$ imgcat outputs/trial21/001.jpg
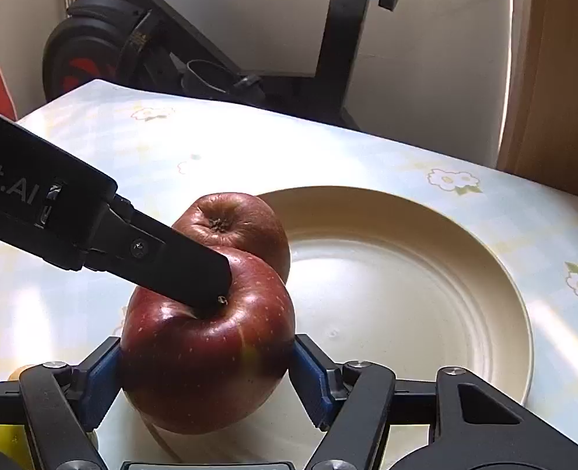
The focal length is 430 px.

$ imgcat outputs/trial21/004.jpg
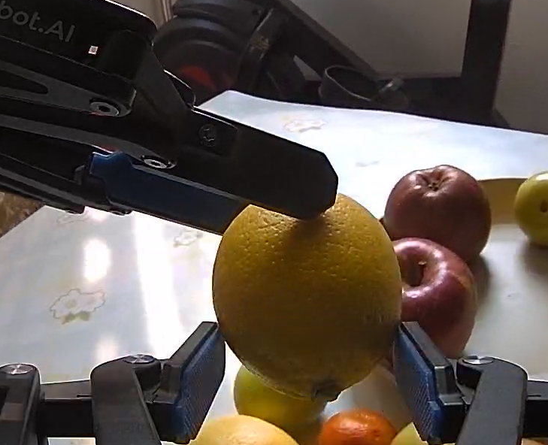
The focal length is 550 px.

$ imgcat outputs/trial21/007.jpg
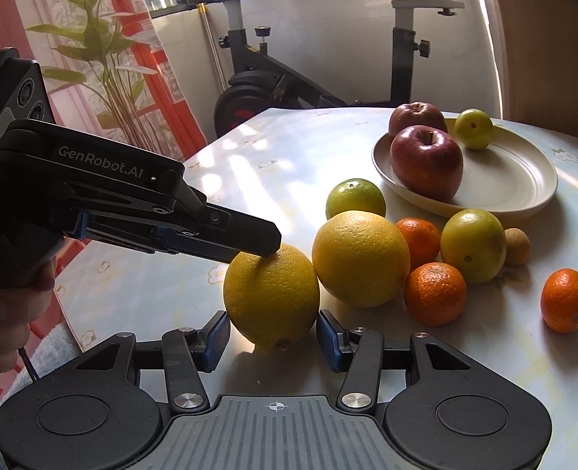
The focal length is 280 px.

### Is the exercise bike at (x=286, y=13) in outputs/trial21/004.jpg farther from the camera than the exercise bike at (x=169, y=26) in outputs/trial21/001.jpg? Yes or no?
Yes

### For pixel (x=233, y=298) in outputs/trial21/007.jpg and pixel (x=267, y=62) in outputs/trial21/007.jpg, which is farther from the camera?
Pixel (x=267, y=62) in outputs/trial21/007.jpg

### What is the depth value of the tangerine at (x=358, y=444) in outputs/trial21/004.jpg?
8.8 inches

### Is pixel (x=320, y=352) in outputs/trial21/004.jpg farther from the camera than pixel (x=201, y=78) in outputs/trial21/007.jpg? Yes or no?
No

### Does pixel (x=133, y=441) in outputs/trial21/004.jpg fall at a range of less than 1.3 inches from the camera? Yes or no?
No

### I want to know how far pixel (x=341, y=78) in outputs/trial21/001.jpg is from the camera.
28.3 inches

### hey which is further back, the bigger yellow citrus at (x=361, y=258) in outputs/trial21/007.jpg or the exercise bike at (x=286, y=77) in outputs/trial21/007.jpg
The exercise bike

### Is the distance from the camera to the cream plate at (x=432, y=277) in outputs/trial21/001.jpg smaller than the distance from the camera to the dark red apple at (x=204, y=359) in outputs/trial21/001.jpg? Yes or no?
No

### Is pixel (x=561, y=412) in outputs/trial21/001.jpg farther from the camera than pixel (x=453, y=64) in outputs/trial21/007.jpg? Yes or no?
No

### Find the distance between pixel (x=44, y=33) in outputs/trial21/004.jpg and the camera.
3.5 inches

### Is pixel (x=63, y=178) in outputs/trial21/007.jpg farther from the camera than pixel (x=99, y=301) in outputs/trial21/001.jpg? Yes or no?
No

